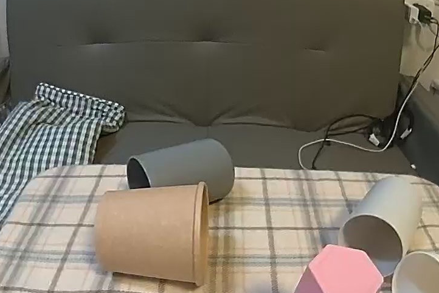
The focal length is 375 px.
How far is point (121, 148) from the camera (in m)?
0.917
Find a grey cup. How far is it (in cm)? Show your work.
Pixel: (184, 167)
Edge pixels: (130, 157), (234, 174)
Span in pixels = √((234 - 130)² + (174 - 157)²) = 105 px
Real span ≈ 11.2 cm
Depth = focal length × real span / span in pixels = 375 × 11.2 / 105 = 40.0 cm
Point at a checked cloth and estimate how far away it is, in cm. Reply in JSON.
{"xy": [38, 151], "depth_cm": 81.4}
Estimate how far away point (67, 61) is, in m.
0.976
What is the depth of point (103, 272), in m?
0.344
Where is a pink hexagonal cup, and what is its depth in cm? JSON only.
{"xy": [331, 280], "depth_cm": 21.3}
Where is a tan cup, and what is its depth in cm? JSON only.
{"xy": [154, 234], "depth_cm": 29.2}
